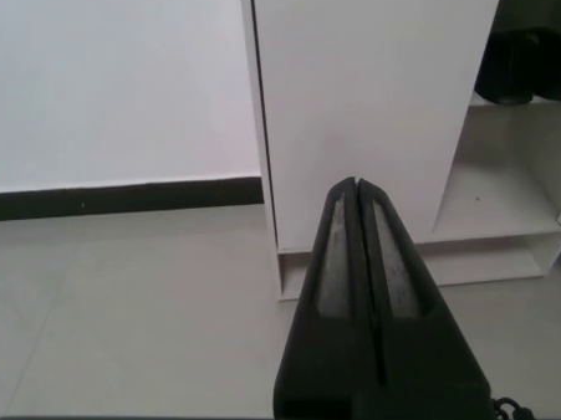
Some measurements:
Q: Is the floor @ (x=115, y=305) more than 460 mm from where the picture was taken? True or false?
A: true
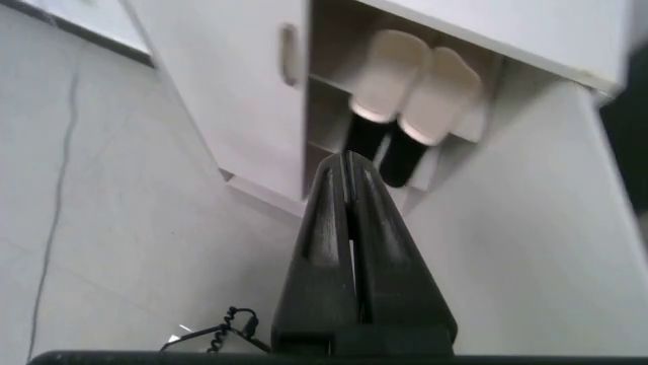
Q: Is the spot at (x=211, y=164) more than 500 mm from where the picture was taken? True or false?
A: true
